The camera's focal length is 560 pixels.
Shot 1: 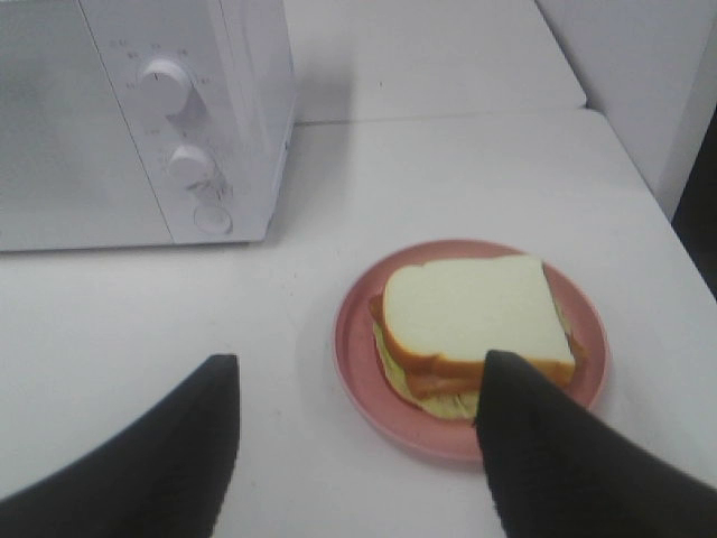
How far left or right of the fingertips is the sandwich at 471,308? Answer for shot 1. 9.1 cm right
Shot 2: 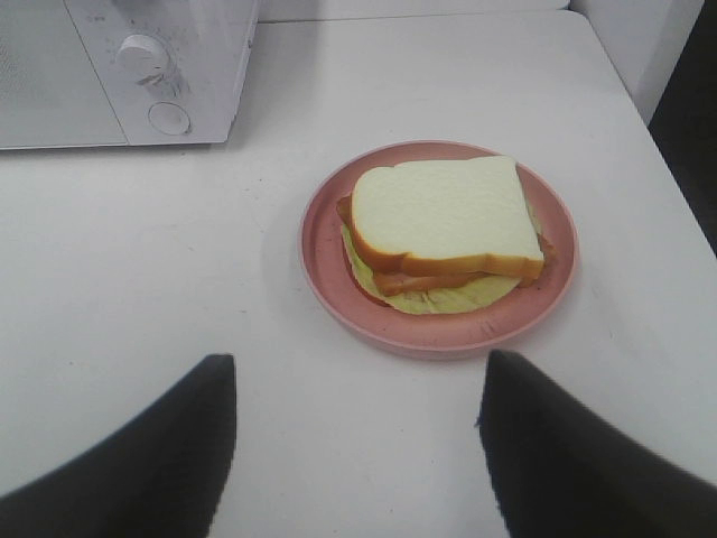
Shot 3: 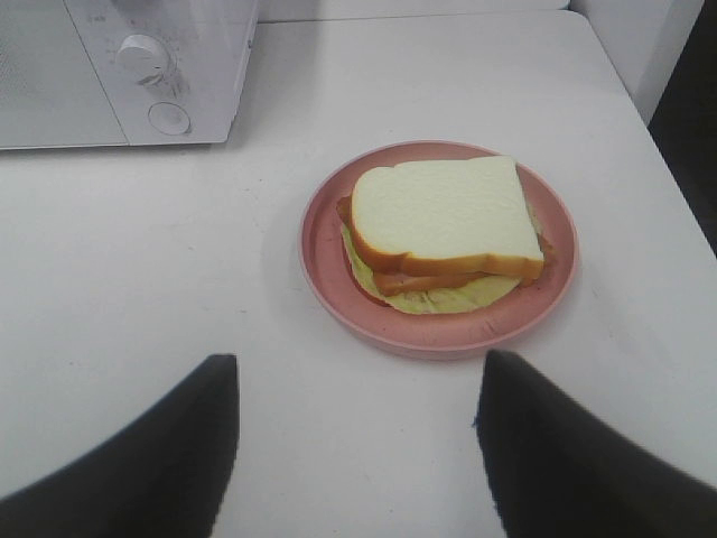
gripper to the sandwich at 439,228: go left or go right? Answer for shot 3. right
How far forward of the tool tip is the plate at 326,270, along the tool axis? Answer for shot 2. 30.0 cm
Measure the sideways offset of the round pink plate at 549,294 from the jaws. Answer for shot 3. 14.3 cm right
